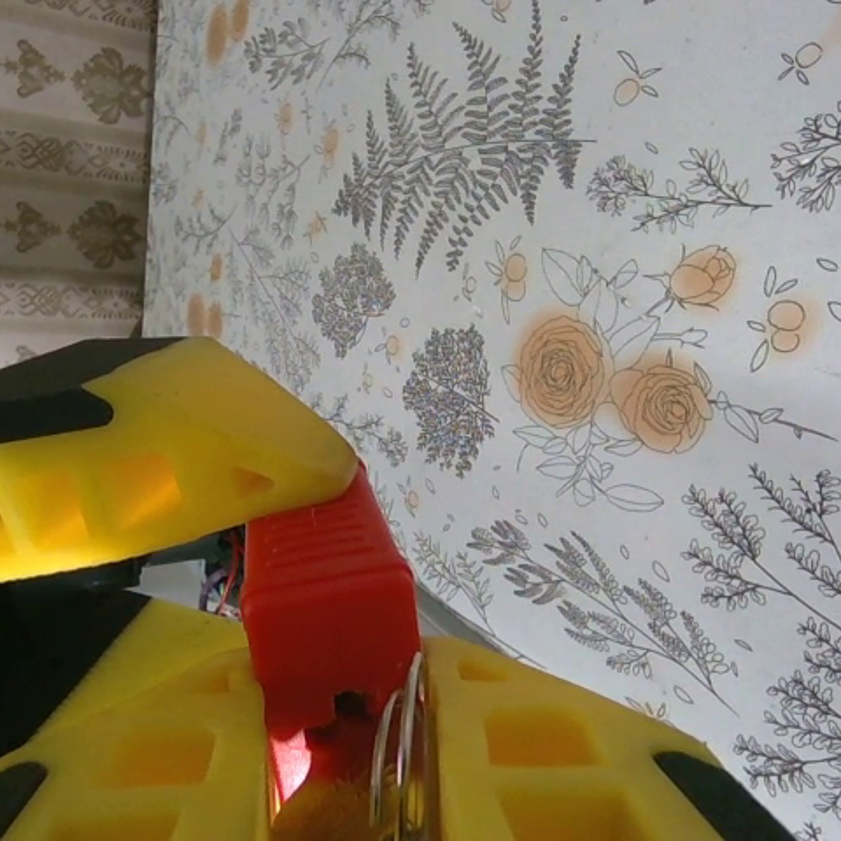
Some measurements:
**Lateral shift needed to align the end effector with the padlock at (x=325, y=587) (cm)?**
left: 0.3 centimeters

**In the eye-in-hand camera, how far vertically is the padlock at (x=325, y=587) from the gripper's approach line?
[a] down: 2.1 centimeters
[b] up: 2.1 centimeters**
b

